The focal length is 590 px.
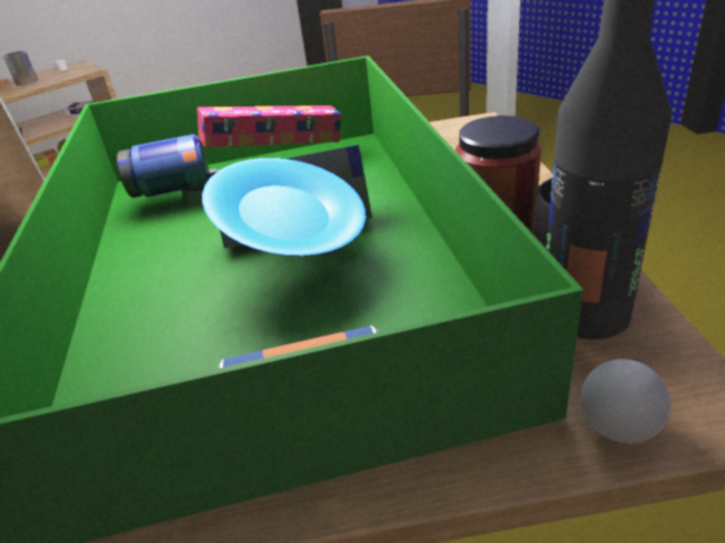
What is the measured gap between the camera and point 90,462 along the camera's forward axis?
356 millimetres

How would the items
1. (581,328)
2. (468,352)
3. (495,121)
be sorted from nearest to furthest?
1. (468,352)
2. (581,328)
3. (495,121)

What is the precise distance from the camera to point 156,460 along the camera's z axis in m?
0.368

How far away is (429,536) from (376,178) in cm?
50.0

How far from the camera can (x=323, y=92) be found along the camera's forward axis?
0.865 meters

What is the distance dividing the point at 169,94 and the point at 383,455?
0.623 metres

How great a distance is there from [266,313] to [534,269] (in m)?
0.266

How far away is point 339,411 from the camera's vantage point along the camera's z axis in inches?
14.92

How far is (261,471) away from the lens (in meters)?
0.394

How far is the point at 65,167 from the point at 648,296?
0.622m

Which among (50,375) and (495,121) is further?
(495,121)

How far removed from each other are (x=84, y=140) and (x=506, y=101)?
6.058ft

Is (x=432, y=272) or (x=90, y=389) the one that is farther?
(x=432, y=272)

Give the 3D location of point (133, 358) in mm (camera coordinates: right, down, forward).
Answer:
(-210, 79, 540)

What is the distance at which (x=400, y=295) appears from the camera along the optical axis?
1.881 feet

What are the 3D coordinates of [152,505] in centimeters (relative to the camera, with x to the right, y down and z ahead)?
(-13.9, 15.5, 38.9)

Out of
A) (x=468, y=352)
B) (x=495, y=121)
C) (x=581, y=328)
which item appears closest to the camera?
(x=468, y=352)

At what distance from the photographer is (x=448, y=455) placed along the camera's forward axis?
0.420 meters

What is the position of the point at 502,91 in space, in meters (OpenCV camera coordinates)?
(0.549, -0.709, 2.312)

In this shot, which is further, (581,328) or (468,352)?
(581,328)

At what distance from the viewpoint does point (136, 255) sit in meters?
0.691

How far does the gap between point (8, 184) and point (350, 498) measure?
519mm

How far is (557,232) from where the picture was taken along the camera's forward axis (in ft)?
1.535
